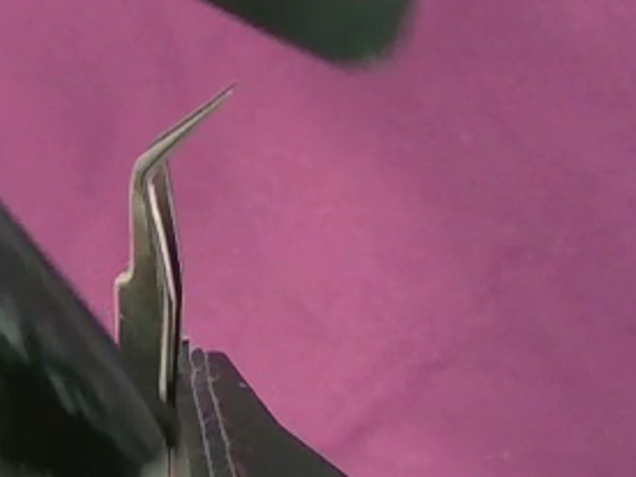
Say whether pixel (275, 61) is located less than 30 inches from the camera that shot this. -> Yes.
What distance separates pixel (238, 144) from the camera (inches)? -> 13.7 inches.
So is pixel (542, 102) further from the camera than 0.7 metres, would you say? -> No.
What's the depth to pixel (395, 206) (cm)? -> 32.9 centimetres.
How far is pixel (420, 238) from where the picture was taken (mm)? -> 327 millimetres.
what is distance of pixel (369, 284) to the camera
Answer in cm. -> 33.8 centimetres.
